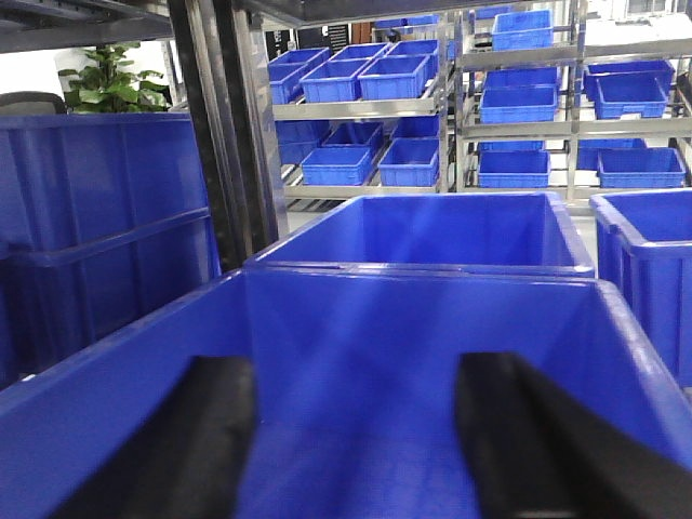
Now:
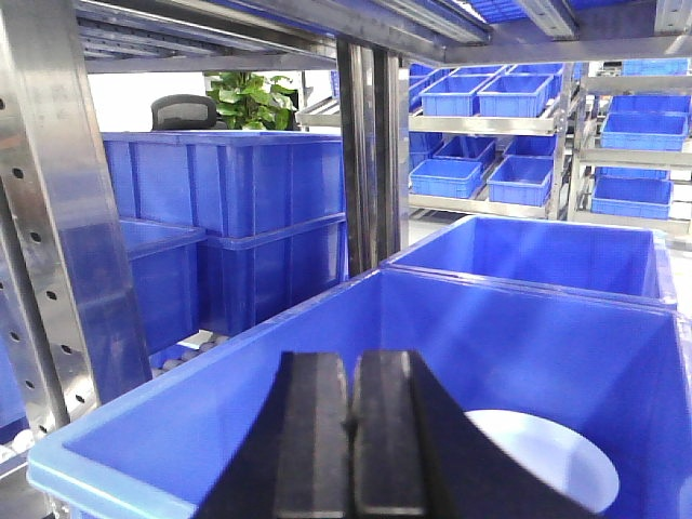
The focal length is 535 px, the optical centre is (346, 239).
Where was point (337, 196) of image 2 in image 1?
[199, 187]
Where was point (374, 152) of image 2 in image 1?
[233, 130]
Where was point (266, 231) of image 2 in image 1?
[98, 238]
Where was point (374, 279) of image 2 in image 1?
[235, 282]
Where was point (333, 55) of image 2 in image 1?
[167, 13]
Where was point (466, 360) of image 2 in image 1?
[361, 370]
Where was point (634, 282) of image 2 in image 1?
[533, 251]
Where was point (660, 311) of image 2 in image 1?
[578, 282]
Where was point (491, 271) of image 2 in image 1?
[385, 257]
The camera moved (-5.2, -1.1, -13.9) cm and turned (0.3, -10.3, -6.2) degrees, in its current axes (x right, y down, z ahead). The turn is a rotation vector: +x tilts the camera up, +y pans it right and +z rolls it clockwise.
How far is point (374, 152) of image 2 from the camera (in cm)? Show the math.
Same point in image 1: (233, 130)
Lens distortion: small
Corrected for the turn = (233, 130) rotated by (-0.3, 10.3, 6.2) degrees = (343, 129)
Disparity in x = 343 - 374 = -31 px
Pixels from centre = 343 - 346 = -3 px
Depth = (focal length * move right - pixels from centre * move ahead) / disparity = (535 * (-5.2) - (-3) * (-13.9)) / (-31) = (-2782 - 41.7) / (-31) = -2823.7 / (-31) = 91.1 cm
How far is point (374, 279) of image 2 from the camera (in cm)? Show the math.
Same point in image 1: (235, 282)
Lens distortion: small
Corrected for the turn = (235, 282) rotated by (-0.3, 10.3, 6.2) degrees = (328, 277)
Disparity in x = 328 - 374 = -46 px
Pixels from centre = 328 - 346 = -18 px
Depth = (focal length * move right - pixels from centre * move ahead) / disparity = (535 * (-5.2) - (-18) * (-13.9)) / (-46) = (-2782 - 250.2) / (-46) = -3032.2 / (-46) = 65.9 cm
